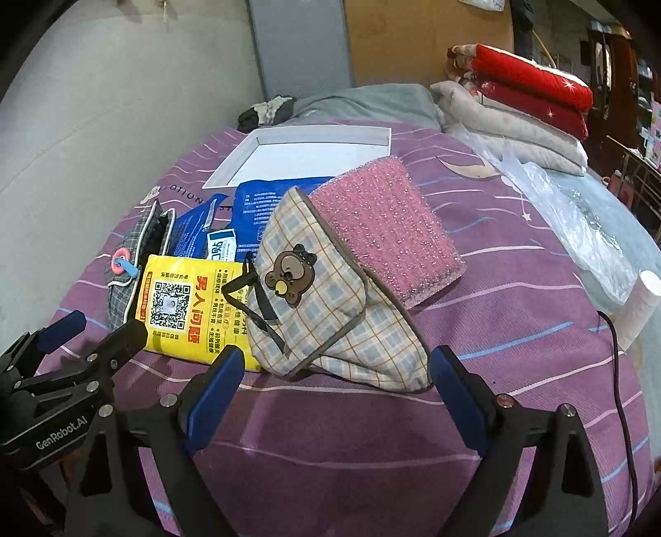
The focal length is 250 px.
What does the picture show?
Black gripper jaws reach toward a plaid bear pouch, a sparkly pink item, a yellow packet and other things piled on a purple striped bed.

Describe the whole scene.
A bed with a purple striped cover holds a small pile of items, including a plaid pouch with a bear on it, a glittery pink item, blue and yellow packets and an open white box. Folded red and white bedding is stacked behind them, beside a plain pale wall. Black gripper jaws with blue pads come in from the lower edge.

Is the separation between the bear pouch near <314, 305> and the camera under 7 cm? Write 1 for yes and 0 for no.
0

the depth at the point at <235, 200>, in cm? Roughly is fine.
19 cm

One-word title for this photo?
Bedding

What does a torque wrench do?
It tightens a bolt or nut to a set amount of turning force.

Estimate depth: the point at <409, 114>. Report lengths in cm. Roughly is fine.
68 cm

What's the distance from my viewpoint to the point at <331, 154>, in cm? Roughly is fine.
40 cm

